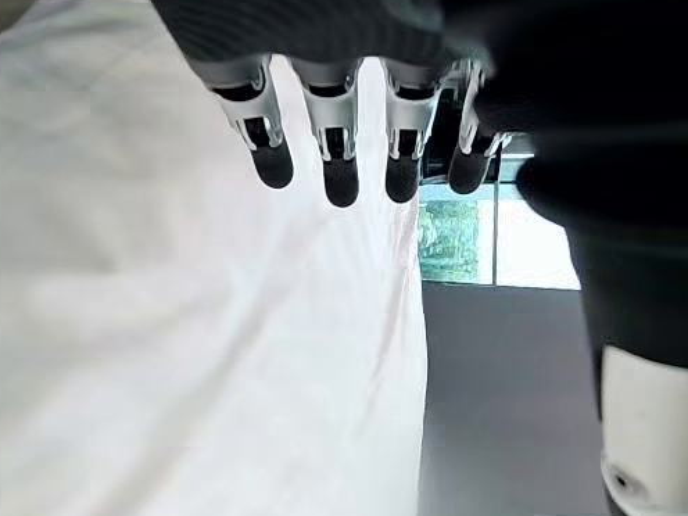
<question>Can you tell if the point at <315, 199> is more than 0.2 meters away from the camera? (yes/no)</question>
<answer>yes</answer>
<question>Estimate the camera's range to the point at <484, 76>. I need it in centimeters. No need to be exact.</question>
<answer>6 centimeters</answer>
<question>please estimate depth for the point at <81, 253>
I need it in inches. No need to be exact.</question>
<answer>7 inches</answer>
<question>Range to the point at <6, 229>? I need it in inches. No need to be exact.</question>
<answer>6 inches</answer>
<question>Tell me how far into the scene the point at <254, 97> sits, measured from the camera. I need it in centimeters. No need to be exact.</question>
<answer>12 centimeters</answer>
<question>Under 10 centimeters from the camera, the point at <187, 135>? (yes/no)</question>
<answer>no</answer>
